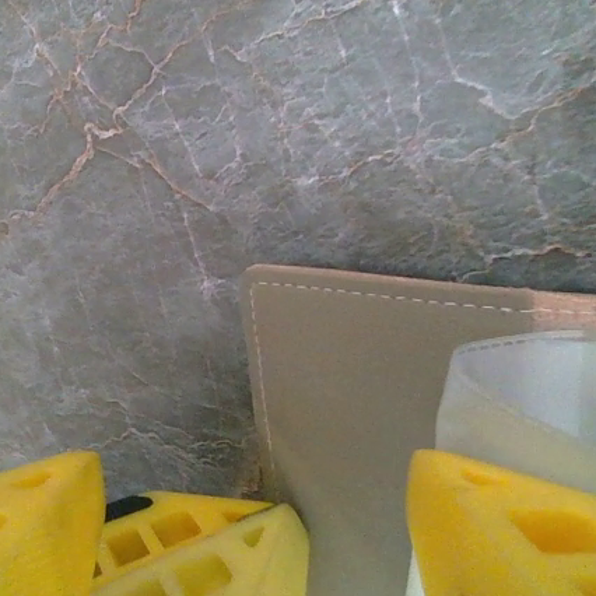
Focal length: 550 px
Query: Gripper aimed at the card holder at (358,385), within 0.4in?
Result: no
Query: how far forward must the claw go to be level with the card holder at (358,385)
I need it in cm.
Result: 2.7cm
